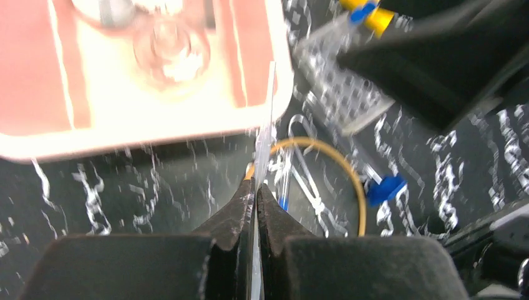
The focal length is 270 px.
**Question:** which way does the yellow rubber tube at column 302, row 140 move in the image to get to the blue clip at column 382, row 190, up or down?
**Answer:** down

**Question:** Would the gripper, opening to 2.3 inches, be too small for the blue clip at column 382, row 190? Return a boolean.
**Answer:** false

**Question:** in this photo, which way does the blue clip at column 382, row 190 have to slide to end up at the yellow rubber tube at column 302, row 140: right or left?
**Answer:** left

